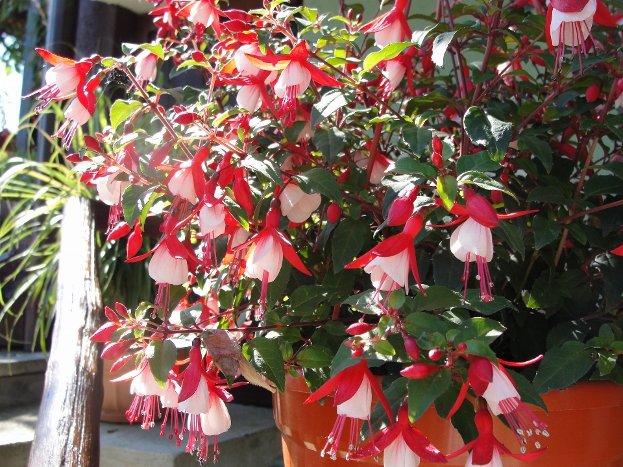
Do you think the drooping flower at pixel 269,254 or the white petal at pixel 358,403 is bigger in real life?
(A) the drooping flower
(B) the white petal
(A)
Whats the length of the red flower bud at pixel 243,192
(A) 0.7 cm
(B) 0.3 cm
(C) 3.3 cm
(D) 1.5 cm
(C)
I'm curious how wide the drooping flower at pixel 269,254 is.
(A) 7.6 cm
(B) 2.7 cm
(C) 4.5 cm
(C)
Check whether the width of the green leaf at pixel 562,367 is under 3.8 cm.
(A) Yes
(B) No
(A)
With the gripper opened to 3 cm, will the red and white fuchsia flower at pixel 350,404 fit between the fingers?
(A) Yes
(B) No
(B)
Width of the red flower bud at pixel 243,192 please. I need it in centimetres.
1.1 cm.
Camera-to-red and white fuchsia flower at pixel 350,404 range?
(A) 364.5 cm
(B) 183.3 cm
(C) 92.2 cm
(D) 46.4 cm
(D)
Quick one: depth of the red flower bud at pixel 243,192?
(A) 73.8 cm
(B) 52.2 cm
(B)
